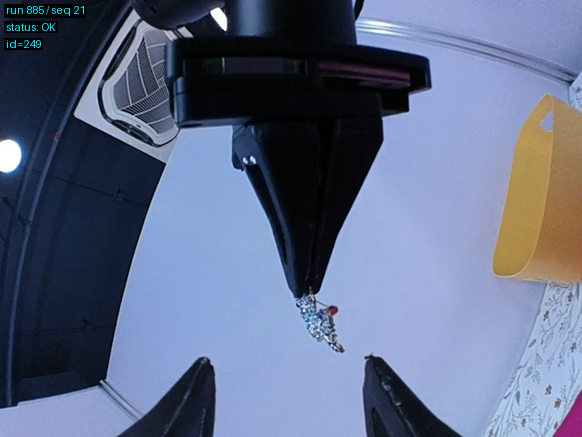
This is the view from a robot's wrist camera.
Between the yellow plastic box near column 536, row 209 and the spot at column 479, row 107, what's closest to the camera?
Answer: the yellow plastic box near column 536, row 209
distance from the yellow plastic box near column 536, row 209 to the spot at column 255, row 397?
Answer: 0.71 metres
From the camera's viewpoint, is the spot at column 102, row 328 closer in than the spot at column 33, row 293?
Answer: no
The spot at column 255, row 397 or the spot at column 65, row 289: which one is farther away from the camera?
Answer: the spot at column 65, row 289
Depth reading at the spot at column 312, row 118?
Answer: 0.10 metres
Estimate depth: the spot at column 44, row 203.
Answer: 1.95 metres
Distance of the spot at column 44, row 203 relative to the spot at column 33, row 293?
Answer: 0.78 metres
